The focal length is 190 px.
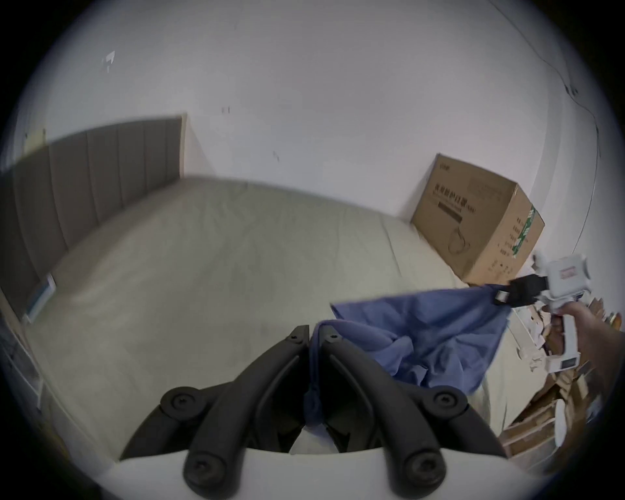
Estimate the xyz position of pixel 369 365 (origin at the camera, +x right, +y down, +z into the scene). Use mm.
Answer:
(23, 47, 64)

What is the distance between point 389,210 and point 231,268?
101.8 centimetres

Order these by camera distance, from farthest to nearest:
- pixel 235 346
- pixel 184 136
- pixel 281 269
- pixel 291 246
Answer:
pixel 184 136 → pixel 291 246 → pixel 281 269 → pixel 235 346

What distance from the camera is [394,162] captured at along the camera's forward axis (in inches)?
36.72

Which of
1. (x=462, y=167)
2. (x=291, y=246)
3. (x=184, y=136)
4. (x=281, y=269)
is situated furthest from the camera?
(x=184, y=136)

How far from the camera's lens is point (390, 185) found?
101.2 cm

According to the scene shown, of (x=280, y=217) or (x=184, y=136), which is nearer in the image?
(x=280, y=217)

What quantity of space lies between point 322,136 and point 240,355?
995 mm

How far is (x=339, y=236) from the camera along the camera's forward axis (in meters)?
0.65

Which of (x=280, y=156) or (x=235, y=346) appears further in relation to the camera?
(x=280, y=156)

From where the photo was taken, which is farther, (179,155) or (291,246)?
(179,155)

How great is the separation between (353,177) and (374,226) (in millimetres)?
337

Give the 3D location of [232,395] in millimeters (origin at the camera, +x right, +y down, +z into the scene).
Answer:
(-28, 50, 47)

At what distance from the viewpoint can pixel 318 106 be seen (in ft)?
2.51

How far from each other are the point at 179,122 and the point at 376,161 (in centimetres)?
114.3

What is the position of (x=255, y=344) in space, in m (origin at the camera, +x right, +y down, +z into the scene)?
(-0.095, 0.156, 0.272)

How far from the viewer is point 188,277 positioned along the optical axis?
34.2 centimetres

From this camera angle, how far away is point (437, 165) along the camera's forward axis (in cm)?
89.2

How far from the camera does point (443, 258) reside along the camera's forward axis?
0.79 meters

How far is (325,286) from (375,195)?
82.5cm

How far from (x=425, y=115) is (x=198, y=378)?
1.39m

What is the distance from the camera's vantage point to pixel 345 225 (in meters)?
0.76

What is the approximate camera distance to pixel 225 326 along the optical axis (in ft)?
0.93
